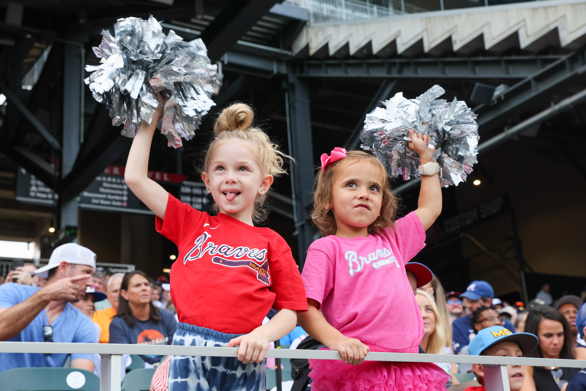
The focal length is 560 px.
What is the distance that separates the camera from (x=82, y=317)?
3586 mm

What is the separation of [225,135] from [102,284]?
539 centimetres

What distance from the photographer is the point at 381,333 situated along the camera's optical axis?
1.79 meters

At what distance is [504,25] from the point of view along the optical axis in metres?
7.16

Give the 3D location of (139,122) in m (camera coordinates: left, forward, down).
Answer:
(0.48, 1.75, -0.23)

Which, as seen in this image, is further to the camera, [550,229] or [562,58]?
[550,229]

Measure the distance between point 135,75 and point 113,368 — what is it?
87 cm

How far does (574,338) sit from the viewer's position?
16.2 ft

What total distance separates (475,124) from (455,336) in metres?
3.57

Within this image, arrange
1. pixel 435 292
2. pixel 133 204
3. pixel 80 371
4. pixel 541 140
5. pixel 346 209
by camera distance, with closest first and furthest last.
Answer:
pixel 346 209, pixel 80 371, pixel 435 292, pixel 133 204, pixel 541 140

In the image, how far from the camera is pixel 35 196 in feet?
35.6

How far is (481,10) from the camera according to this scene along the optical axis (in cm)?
750

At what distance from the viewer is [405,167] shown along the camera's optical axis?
2.32 m

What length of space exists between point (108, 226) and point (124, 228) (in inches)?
50.6

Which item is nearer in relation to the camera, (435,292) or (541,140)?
(435,292)

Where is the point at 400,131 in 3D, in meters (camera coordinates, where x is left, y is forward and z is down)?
(-0.44, 2.27, -0.26)

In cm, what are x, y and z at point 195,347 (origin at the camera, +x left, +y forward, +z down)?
(24, 136, 37)

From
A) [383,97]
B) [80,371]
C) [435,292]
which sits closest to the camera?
[80,371]

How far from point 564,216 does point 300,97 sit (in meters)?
8.24

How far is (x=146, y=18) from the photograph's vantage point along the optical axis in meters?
7.46

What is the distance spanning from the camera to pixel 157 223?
184 cm

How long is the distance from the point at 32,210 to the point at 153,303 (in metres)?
17.4

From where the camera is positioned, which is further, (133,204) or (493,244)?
(493,244)
